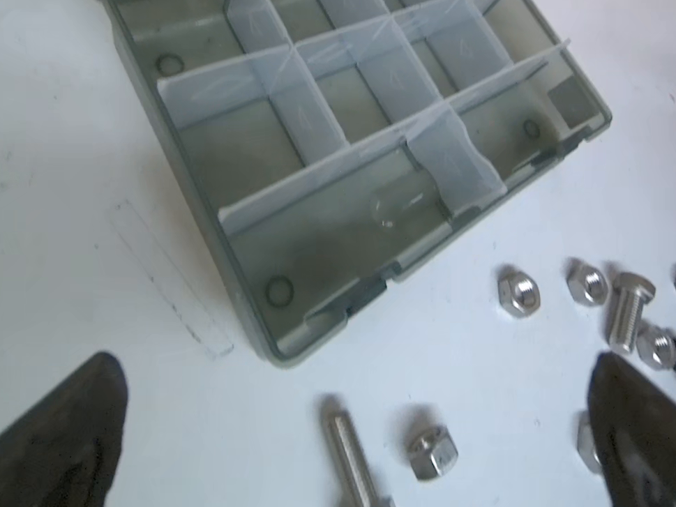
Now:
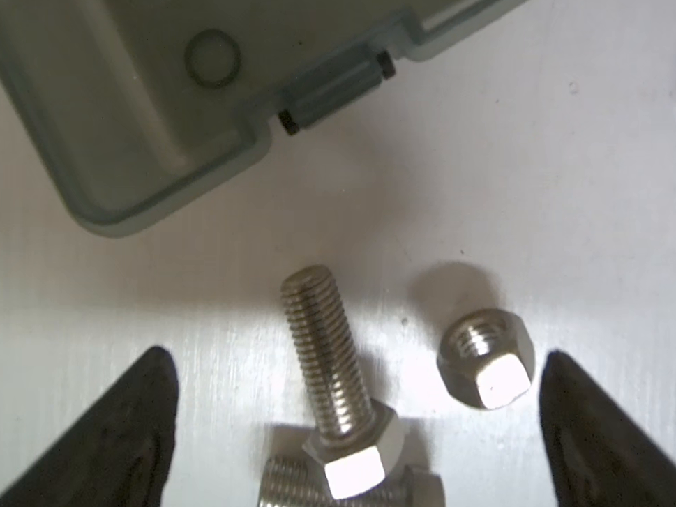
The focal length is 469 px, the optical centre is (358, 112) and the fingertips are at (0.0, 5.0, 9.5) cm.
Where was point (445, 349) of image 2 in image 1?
[410, 451]
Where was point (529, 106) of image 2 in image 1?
[432, 309]
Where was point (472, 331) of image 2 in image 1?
[423, 441]
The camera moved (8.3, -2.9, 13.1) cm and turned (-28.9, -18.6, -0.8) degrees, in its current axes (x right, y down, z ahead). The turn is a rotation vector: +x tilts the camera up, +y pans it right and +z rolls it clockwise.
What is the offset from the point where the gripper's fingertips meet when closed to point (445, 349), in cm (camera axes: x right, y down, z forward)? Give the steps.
Same point in image 1: (410, 451)
Lens distortion: small
With the camera's turn undone = (410, 451) rotated by (28.9, 18.6, 0.8) degrees = (549, 183)
Shift in y = 183 - 349 = -166 px
Pixels from centre = 183 - 112 = 71 px
Depth = (focal length * move down - pixels from centre * move ahead) / shift = (469 * (-2.9) - 71 * 13.1) / (-166) = (-1360.1 - 930.1) / (-166) = -2290.2 / (-166) = 13.8 cm
Right of the camera: about 2.6 cm
Down from the camera: about 6.5 cm
From the fingertips = (right, down, depth) - fingertips = (2.6, 6.5, 13.8) - (0.0, 5.0, 9.5) = (2.6, 1.5, 4.3) cm
Would the fingertips close on that exact spot? no
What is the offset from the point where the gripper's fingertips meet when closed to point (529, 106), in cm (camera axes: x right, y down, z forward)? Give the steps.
Same point in image 1: (432, 309)
Lens distortion: small, but non-square pixels can throw off triangulation
Estimated depth: about 13.7 cm
Right of the camera = (x - centre x) * depth / focal length = (529 - 358) * 13.7 / 469 = 5.0 cm
Down from the camera = (y - centre y) * depth / focal length = (106 - 112) * 13.7 / 469 = -0.2 cm
From the fingertips = (right, down, depth) - fingertips = (5.0, -0.2, 13.7) - (0.0, 5.0, 9.5) = (5.0, -5.2, 4.2) cm
Would the fingertips close on that exact spot? no
